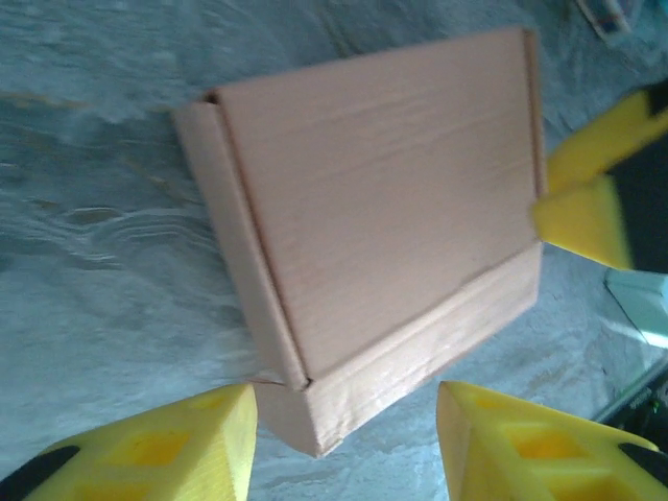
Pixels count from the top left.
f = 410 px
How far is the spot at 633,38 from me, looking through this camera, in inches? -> 12.1 in
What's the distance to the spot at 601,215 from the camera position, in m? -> 0.137 m
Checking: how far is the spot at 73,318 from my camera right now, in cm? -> 14.0 cm
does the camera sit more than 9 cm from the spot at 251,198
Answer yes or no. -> Yes
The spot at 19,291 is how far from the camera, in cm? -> 13.0 cm
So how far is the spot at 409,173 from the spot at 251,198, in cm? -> 6.2 cm
